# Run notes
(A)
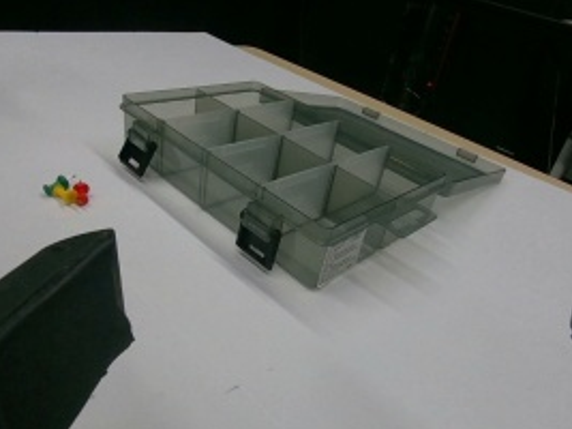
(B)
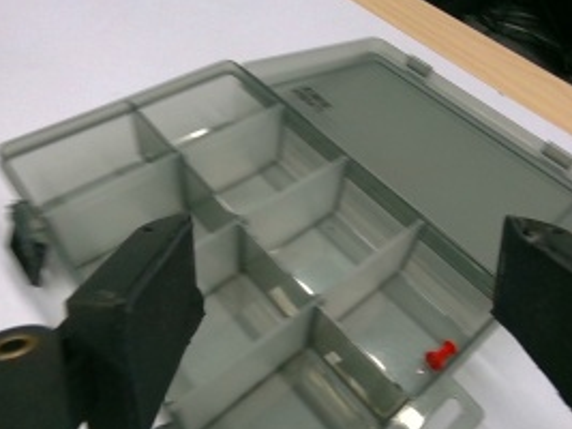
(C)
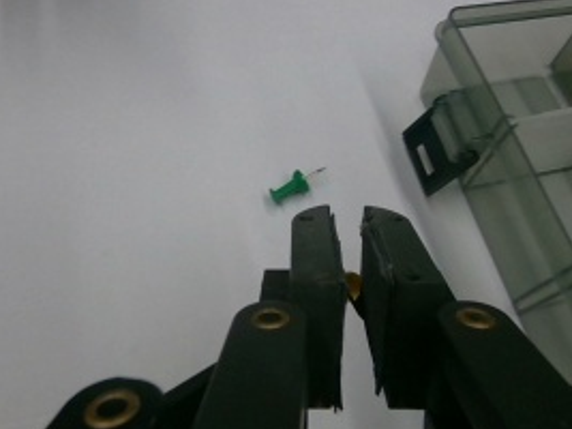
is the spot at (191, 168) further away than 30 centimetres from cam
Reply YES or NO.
NO.
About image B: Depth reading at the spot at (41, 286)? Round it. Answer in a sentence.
The distance between the lens and the spot at (41, 286) is 22 centimetres.
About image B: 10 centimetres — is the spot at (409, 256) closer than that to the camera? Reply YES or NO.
NO.
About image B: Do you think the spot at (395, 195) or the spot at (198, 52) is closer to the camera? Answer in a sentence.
Of the spot at (395, 195) and the spot at (198, 52), the camera is closer to the spot at (395, 195).
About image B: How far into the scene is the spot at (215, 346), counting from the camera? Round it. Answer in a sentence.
Seen from the camera, the spot at (215, 346) lies at a depth of 20 centimetres.
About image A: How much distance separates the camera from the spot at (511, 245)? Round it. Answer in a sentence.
The distance between the lens and the spot at (511, 245) is 32 centimetres.
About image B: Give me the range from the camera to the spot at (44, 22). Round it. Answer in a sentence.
The spot at (44, 22) appears at a camera distance of 35 centimetres.
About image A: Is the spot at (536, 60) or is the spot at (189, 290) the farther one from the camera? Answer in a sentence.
Of the two, the spot at (536, 60) and the spot at (189, 290), the farther is the spot at (536, 60).
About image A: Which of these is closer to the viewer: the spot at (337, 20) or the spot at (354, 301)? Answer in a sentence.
Between the spot at (337, 20) and the spot at (354, 301), the one more in the foreground is the spot at (354, 301).
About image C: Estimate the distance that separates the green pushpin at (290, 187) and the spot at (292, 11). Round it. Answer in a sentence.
distance from the green pushpin at (290, 187) to the spot at (292, 11) is roughly 10 centimetres
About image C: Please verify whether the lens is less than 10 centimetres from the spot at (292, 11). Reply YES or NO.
NO.
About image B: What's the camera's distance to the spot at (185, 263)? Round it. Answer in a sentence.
The estimated depth of the spot at (185, 263) from the camera is 9 centimetres.
